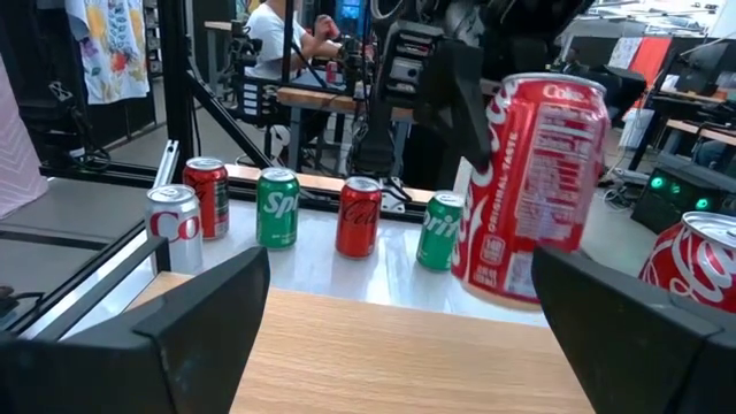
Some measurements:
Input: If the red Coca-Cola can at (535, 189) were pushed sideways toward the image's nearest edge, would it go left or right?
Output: Right.
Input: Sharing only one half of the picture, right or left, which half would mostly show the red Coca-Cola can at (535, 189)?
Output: Right.
